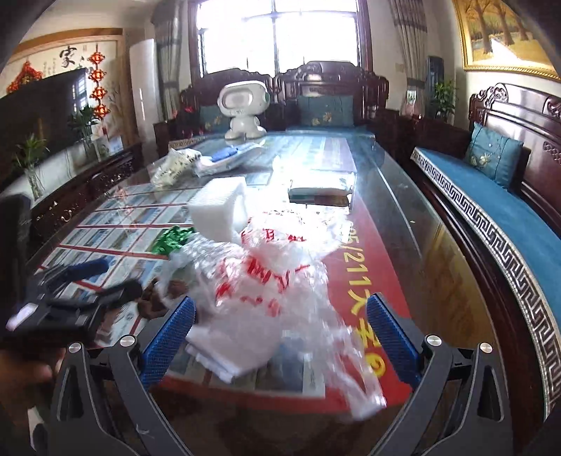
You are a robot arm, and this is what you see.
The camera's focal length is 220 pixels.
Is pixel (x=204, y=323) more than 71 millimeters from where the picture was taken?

Yes.

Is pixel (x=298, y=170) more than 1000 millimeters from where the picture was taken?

No.

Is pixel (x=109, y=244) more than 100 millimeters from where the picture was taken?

Yes.

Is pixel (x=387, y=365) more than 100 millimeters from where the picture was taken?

Yes.

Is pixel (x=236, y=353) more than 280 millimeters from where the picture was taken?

No.

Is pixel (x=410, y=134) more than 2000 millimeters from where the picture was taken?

No.

